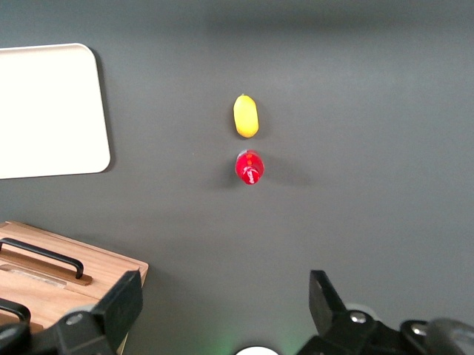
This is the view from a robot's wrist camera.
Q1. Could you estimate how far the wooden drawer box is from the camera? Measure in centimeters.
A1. 50.9 cm

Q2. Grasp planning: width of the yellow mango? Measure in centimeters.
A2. 4.6 cm

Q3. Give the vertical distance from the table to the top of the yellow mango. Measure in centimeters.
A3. 4.5 cm

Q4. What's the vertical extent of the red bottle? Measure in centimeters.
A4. 11.3 cm

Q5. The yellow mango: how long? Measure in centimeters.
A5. 8.7 cm

